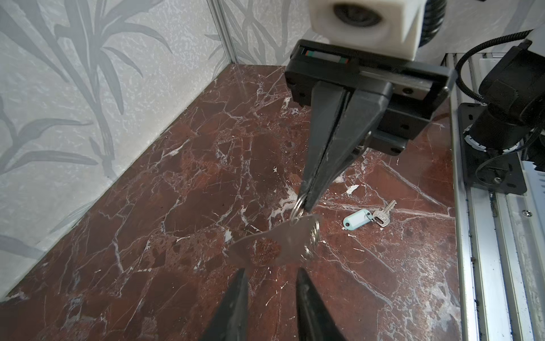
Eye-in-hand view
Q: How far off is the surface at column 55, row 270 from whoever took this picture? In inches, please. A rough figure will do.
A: 15 inches
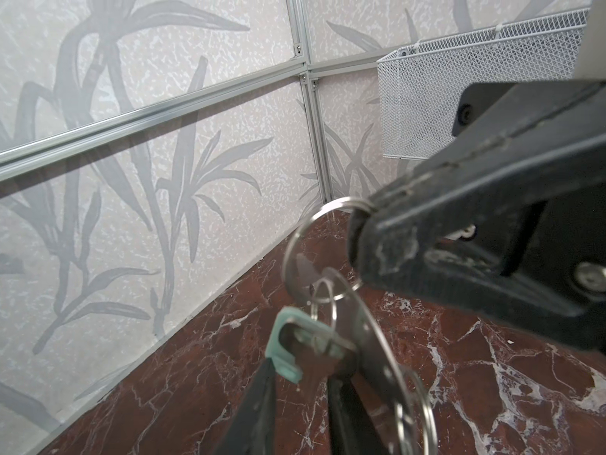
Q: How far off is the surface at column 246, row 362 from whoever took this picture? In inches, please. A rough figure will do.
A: 18 inches
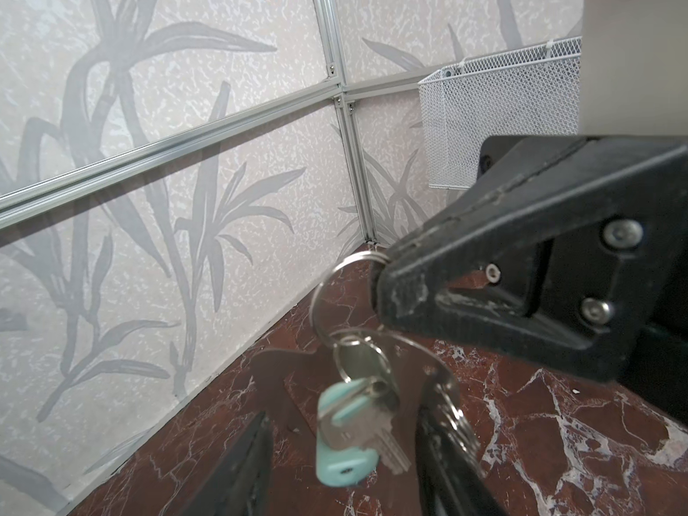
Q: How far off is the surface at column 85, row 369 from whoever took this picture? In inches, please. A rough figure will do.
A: 18 inches
